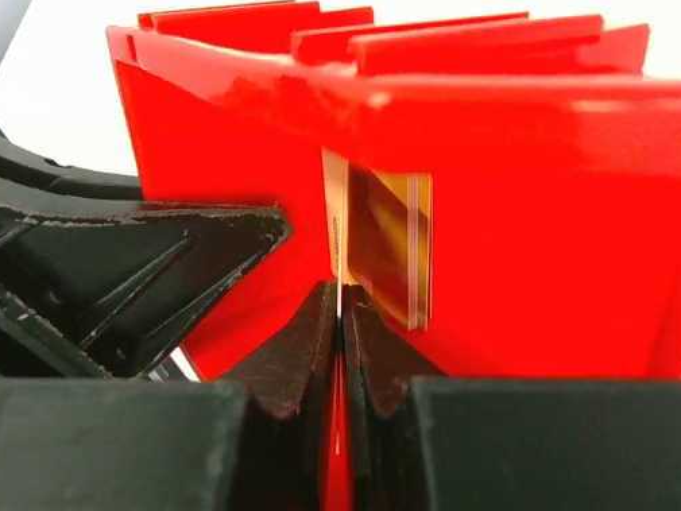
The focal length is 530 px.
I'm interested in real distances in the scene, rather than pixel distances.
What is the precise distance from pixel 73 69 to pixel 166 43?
42.4cm

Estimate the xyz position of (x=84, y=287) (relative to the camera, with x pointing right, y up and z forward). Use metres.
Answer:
(-0.083, -0.010, 0.173)

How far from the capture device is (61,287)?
0.17 meters

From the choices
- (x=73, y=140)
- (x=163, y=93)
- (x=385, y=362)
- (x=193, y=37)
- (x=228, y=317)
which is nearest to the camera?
(x=385, y=362)

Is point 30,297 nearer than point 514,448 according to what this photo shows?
No

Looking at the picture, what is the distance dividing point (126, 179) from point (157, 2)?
0.999ft

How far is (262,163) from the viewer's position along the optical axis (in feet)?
0.64

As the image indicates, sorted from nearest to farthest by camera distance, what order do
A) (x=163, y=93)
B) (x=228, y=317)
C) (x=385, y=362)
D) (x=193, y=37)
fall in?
1. (x=385, y=362)
2. (x=193, y=37)
3. (x=163, y=93)
4. (x=228, y=317)

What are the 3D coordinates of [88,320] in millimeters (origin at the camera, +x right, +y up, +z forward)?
(-82, -21, 174)

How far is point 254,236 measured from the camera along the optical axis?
0.19 metres

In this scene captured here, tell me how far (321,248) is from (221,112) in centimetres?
6.9

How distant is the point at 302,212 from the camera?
21.0 centimetres

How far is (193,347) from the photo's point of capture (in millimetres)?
195

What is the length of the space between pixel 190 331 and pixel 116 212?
48 mm

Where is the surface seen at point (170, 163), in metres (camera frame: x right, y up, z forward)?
(-0.057, 0.031, 0.178)

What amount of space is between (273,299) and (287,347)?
0.12m

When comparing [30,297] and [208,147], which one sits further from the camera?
[208,147]

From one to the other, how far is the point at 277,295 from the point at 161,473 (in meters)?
0.18

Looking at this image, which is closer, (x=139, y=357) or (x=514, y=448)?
(x=514, y=448)

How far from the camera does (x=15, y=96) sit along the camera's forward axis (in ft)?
1.70

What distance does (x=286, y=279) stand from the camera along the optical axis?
21.6cm

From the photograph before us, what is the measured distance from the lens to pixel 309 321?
11.2cm

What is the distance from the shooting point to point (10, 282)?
15.6 cm
